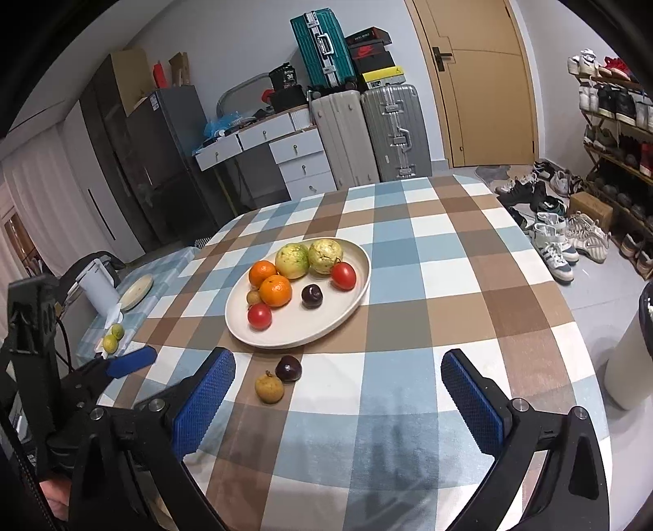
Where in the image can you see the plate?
(351, 294)

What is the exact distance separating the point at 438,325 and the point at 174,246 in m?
3.14

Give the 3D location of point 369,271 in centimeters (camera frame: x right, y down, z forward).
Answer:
(3.6, -1.2, 29.7)

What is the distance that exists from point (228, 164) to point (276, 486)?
275.4 centimetres

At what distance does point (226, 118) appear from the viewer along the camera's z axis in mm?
1828

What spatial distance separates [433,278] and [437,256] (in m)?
0.05

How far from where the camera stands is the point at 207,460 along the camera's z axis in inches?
7.12

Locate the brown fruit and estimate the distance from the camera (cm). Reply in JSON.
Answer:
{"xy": [269, 387], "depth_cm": 21.6}

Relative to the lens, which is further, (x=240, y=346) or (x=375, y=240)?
(x=375, y=240)

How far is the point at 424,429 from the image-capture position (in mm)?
170

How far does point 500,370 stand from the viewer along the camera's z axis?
0.18m

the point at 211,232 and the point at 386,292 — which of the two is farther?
the point at 211,232

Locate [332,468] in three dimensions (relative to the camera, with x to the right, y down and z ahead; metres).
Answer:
(-0.005, 0.151, 0.163)

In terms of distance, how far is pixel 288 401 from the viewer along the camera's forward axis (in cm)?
22.4

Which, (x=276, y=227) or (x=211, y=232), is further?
(x=211, y=232)

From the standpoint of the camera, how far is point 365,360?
0.24 meters

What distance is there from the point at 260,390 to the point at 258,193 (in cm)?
265.1

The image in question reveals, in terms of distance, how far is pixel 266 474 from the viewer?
16.6 cm

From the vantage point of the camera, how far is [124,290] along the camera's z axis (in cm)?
97.0
